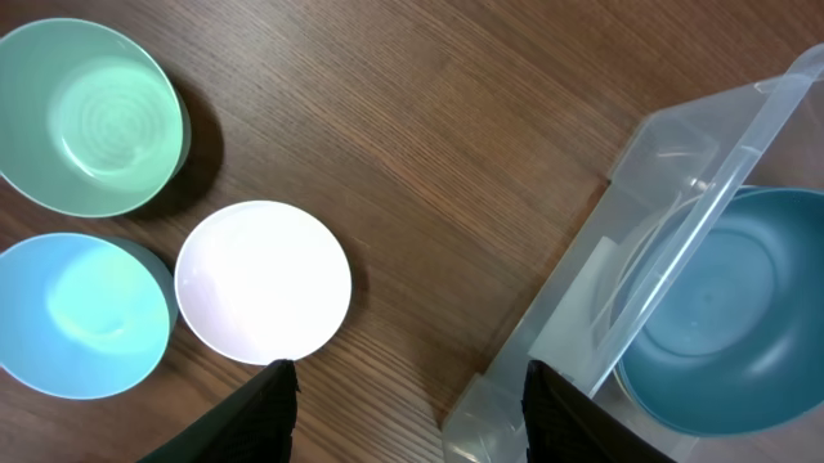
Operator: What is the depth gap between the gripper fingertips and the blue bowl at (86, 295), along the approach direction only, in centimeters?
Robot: About 19.2 centimeters.
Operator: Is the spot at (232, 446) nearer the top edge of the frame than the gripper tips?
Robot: No.
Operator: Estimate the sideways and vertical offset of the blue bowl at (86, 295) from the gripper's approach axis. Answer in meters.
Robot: You'd move 0.250 meters left and 0.111 meters down.
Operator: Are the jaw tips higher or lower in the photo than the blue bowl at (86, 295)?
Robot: The jaw tips are lower in the photo.
